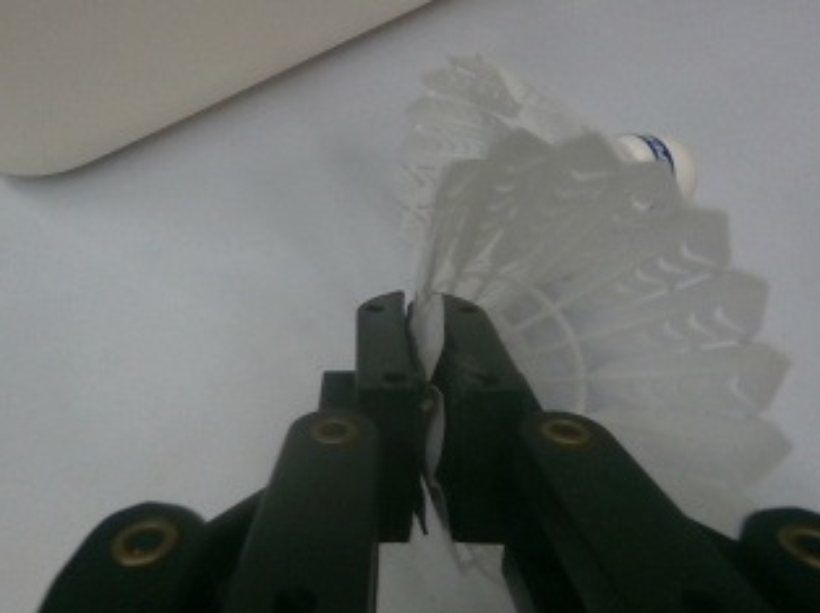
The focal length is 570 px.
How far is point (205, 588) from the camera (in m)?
0.055
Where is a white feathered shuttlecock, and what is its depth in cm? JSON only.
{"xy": [570, 241], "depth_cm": 14.6}
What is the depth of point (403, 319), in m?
0.105
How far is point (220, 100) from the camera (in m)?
0.194
